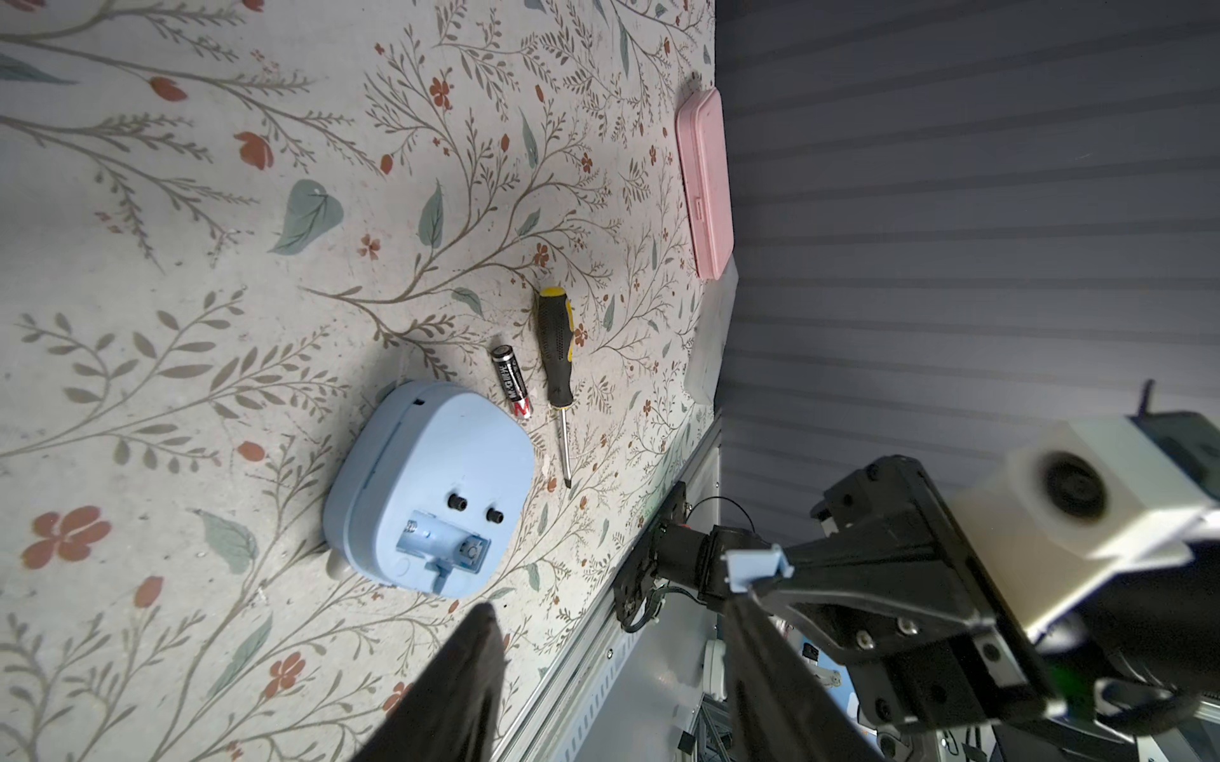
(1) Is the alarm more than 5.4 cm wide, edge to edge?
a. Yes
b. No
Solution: a. Yes
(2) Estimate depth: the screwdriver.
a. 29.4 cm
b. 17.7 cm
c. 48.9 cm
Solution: a. 29.4 cm
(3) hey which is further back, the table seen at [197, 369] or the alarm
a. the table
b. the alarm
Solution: b. the alarm
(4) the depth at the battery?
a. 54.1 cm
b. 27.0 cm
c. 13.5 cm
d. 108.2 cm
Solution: b. 27.0 cm
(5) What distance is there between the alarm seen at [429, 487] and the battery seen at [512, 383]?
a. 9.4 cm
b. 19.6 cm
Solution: a. 9.4 cm
